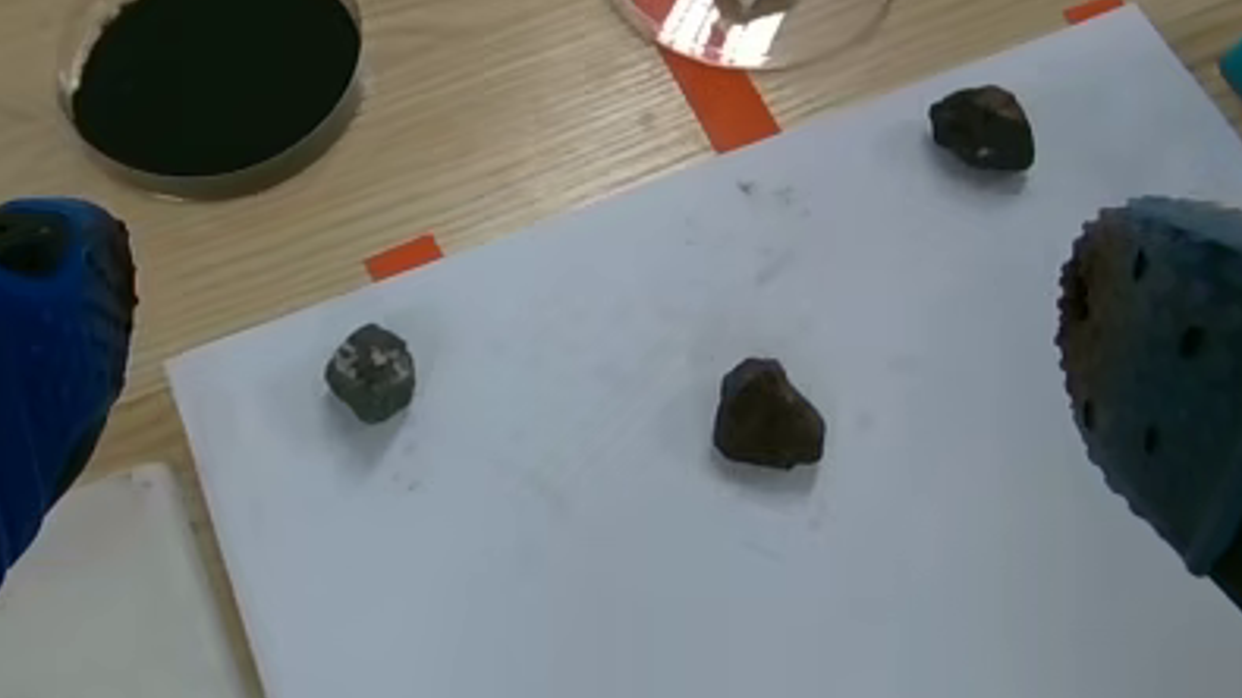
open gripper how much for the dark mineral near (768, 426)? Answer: 2.4 centimetres.
